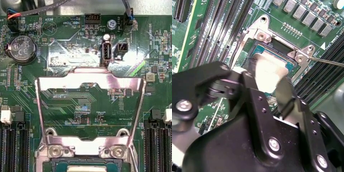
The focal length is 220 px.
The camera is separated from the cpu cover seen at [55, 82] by 12.7 centimeters.
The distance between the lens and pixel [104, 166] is 15.7 centimeters.
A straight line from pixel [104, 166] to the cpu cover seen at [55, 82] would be 7.3 centimeters long.
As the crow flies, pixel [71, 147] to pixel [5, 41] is 9.9 centimeters.
